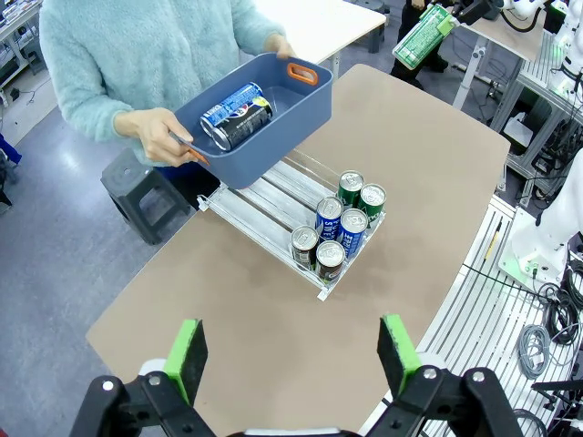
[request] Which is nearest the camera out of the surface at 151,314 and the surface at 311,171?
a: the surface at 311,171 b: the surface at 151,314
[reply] b
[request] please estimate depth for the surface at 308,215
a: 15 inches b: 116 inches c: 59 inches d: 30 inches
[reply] d
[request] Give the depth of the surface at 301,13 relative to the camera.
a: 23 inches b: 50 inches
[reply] b
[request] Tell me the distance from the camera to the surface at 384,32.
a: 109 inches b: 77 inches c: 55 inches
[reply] a
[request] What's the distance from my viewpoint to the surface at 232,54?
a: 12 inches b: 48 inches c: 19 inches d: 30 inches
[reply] d
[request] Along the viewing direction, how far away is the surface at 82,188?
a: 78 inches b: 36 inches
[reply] a
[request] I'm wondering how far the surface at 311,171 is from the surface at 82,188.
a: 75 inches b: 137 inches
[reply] a
